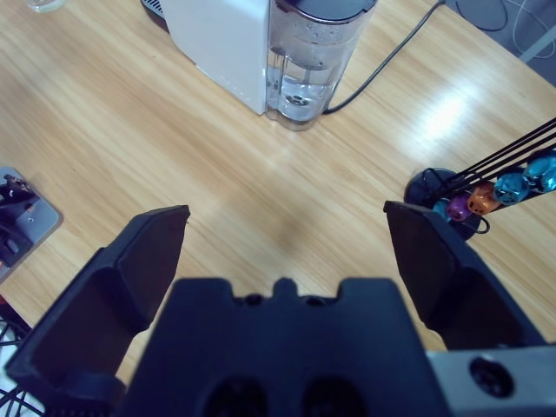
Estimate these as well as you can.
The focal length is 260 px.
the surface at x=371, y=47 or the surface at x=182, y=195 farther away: the surface at x=371, y=47
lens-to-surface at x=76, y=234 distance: 310 millimetres
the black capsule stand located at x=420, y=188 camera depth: 363 millimetres
